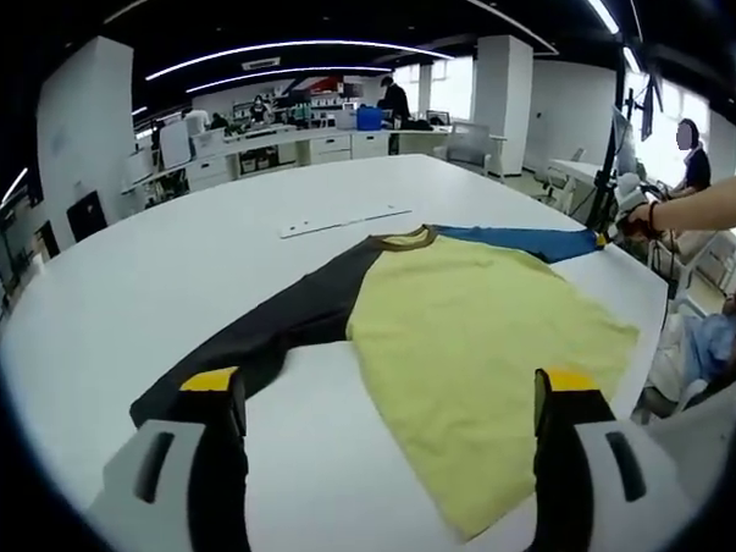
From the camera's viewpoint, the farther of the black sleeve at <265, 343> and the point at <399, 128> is the point at <399, 128>.
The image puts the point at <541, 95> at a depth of 3.04 metres.
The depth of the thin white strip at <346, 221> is 0.53 metres.
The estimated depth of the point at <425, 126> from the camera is 2.51 metres.
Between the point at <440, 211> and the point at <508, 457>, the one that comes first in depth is the point at <508, 457>.
